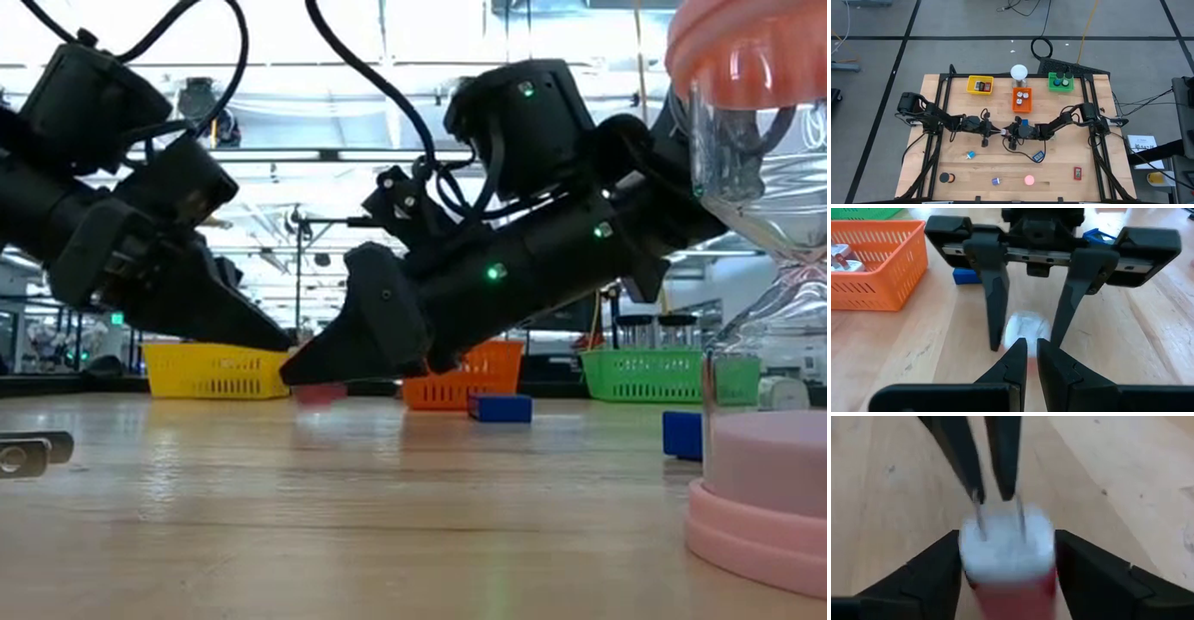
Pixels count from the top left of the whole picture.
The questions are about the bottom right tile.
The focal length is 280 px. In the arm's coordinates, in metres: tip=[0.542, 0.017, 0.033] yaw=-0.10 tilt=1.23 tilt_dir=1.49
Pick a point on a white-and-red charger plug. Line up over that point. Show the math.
White-and-red charger plug: at (1007, 563)
Where the gripper would land: (1007, 540)
Gap right in the image ~ -0.002 m
Gap up in the image ~ -0.021 m
Image right, in the arm's axes = (cos(yaw), sin(yaw)) = (cos(-0.10), sin(-0.10)) = (0.995, -0.100)
Image up, in the arm's axes = (-sin(yaw), cos(yaw)) = (0.100, 0.995)
Move = gap right * image right + gap up * image up = -0.002 * (0.995, -0.100) + (-0.021) * (0.100, 0.995) = (-0.004, -0.021) m
New position = tip + move = (0.542, 0.017) + (-0.004, -0.021) = (0.538, -0.004) m
Length of the move = sqrt((-0.004)**2 + (-0.021)**2) = 0.021 m
Already lined up (within 0.02 m)? 0.021 >= 0.02, so no
